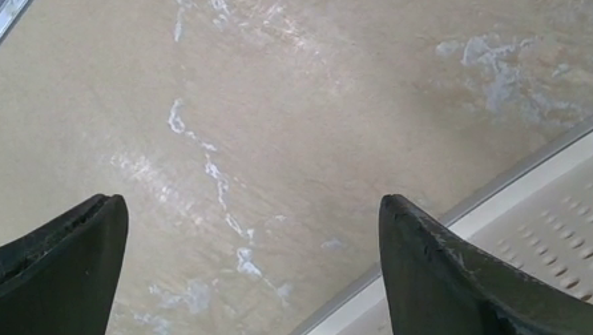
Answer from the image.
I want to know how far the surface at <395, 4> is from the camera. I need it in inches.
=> 11.2 in.
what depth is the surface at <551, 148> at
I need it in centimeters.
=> 28.4 cm.
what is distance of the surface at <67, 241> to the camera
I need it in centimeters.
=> 10.7 cm.
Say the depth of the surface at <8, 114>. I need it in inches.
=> 12.9 in.
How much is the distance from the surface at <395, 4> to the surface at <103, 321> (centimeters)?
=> 21.5 cm.
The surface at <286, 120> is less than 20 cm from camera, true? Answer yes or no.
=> No.
